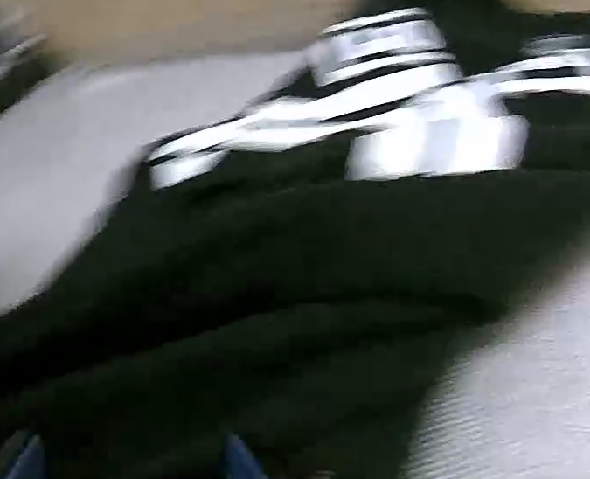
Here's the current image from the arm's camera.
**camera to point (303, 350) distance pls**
About 22.5 centimeters from the camera.

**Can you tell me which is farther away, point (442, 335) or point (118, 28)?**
Point (118, 28) is more distant.

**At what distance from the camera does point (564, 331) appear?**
Maybe 26.3 centimeters.

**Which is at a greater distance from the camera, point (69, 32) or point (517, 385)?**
Point (69, 32) is the farther one.

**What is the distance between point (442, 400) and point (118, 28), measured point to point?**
It comes to 58.3 centimeters.

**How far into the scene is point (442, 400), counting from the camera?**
It's roughly 24.6 centimeters from the lens.

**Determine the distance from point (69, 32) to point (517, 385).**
65.3 centimeters or so.

